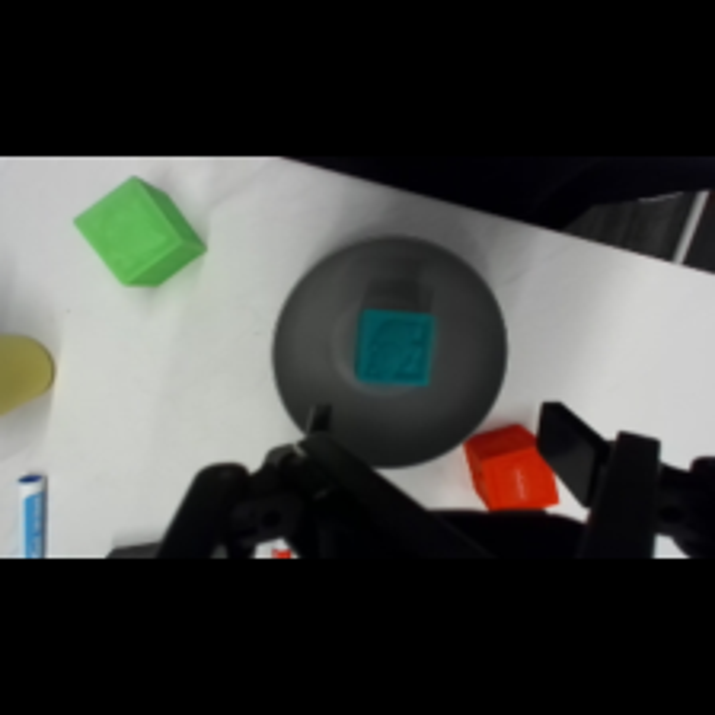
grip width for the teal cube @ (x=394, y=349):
6 centimeters
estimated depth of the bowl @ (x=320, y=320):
33 centimeters
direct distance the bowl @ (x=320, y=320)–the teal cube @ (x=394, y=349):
8 centimeters
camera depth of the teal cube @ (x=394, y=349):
29 centimeters
